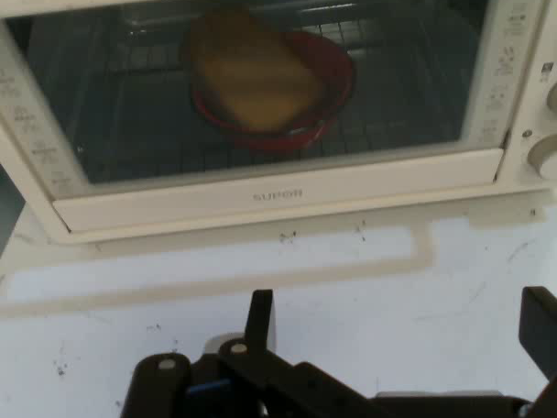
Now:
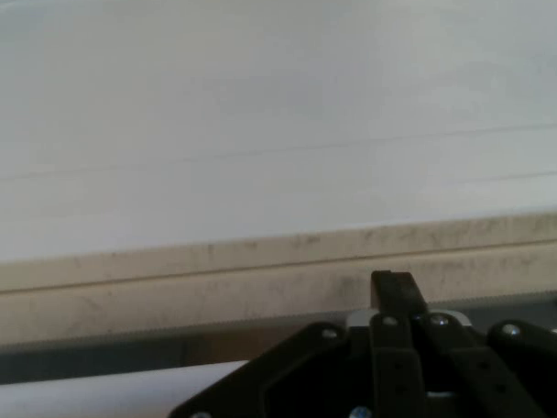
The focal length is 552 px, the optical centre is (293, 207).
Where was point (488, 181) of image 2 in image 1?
out of view
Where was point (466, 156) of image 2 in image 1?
out of view
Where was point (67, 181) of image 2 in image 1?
out of view
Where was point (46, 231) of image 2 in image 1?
out of view
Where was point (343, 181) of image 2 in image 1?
out of view
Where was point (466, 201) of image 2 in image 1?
out of view
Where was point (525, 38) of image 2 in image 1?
out of view
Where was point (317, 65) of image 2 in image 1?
out of view
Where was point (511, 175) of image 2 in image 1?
out of view
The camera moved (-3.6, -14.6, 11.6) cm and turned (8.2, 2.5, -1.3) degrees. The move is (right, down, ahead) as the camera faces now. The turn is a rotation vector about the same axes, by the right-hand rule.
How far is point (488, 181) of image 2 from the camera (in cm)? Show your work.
Match in image 1: out of view, so can't triangulate
Estimated depth: about 23.7 cm
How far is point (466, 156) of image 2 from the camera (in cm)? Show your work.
Match in image 1: out of view, so can't triangulate
Estimated depth: about 25.2 cm
